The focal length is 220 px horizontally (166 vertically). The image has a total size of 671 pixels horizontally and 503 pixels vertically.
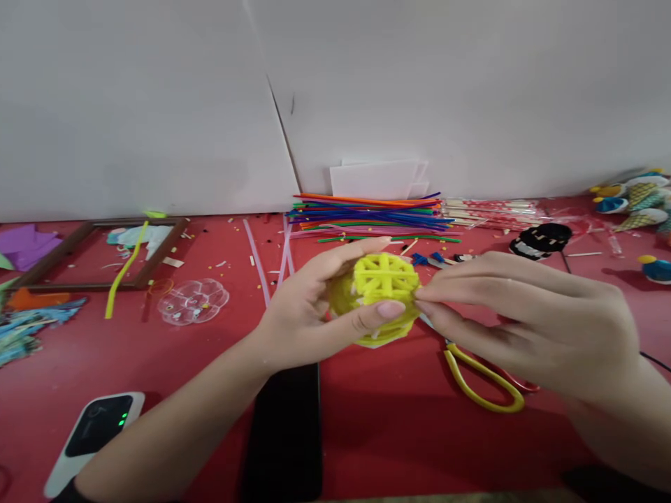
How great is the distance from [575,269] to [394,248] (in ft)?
1.10

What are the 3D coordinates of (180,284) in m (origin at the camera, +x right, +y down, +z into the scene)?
(-0.275, 0.078, 0.403)

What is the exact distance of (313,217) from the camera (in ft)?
1.57

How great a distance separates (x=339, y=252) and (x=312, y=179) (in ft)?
1.20

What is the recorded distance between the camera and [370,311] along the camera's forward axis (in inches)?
5.07

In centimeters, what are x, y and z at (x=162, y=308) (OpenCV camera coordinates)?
(-27.3, 12.0, 35.7)

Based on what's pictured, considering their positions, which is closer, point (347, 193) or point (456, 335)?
point (456, 335)

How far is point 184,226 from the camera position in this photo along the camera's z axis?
512 mm

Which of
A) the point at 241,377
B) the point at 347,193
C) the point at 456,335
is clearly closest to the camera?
the point at 456,335

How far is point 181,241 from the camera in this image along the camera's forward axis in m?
0.49

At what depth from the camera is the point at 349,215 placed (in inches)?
18.52

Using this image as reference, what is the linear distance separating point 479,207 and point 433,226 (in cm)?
13.6

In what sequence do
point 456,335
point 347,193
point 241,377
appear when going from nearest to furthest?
point 456,335 → point 241,377 → point 347,193

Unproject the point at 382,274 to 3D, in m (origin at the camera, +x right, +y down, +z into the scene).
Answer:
(0.032, 0.021, 0.143)

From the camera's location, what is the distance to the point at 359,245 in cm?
15.3

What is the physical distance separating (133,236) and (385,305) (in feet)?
1.97

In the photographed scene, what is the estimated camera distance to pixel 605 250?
1.343ft

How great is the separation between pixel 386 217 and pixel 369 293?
36.1cm

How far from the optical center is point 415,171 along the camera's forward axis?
42.6cm

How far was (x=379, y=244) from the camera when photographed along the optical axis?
154mm

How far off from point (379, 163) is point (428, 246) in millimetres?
231

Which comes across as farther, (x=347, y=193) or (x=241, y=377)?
(x=347, y=193)
